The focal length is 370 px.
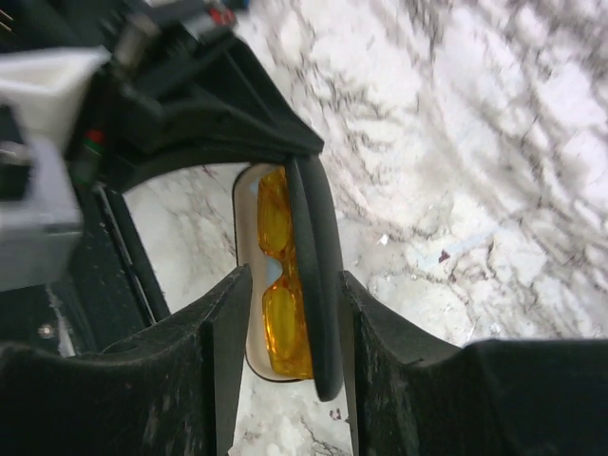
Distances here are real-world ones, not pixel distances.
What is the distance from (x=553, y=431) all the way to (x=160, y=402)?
0.183 feet

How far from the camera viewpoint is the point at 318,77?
1.035ft

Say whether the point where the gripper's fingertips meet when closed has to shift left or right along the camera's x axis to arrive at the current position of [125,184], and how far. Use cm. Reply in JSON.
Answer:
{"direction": "left", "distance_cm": 7.0}

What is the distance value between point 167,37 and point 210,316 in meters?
0.127

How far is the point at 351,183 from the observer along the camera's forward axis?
29.6cm

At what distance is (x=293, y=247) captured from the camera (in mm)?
261

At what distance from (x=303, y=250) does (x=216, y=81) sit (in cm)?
10.0

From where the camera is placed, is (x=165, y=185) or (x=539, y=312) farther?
(x=165, y=185)

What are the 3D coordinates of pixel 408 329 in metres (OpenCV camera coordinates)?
(0.023, 0.023, 0.086)

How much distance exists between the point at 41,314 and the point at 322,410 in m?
0.240

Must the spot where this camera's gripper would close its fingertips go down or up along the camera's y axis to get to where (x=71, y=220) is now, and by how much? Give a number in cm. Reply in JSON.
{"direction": "up", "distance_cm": 2.2}

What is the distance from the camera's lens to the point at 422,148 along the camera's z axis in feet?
0.966

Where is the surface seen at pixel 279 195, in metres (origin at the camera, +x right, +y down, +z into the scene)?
(-0.019, -0.025, 0.267)

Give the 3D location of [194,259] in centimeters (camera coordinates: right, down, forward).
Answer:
(-9.1, 2.3, 30.0)

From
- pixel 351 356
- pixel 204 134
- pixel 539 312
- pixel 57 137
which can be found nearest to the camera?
pixel 351 356

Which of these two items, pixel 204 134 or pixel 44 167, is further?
pixel 204 134

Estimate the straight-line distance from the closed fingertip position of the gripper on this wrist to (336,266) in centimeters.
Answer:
7.4

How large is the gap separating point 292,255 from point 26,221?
0.176 metres

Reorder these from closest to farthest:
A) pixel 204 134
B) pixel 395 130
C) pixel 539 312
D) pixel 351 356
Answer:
pixel 351 356 < pixel 204 134 < pixel 539 312 < pixel 395 130

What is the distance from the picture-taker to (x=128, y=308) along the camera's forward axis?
0.301m

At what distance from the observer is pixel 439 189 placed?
28.8cm

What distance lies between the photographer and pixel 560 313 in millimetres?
263

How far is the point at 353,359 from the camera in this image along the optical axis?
9.5 centimetres

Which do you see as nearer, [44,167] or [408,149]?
[44,167]

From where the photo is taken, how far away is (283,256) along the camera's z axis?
0.266 m

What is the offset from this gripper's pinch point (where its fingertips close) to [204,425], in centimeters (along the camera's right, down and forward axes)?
(-1.8, 2.6, -6.3)

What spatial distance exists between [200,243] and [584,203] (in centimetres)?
29.5
